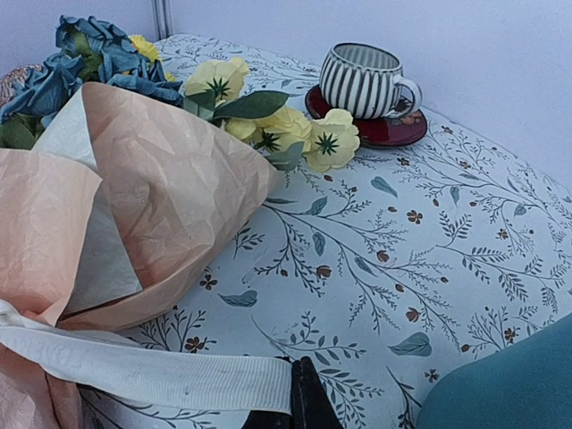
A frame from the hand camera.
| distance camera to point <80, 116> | 12.7 cm. |
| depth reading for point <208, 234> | 17.6 cm. |
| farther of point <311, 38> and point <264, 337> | Point <311, 38>. |
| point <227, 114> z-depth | 21.3 cm. |
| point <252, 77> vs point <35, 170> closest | Point <35, 170>. |
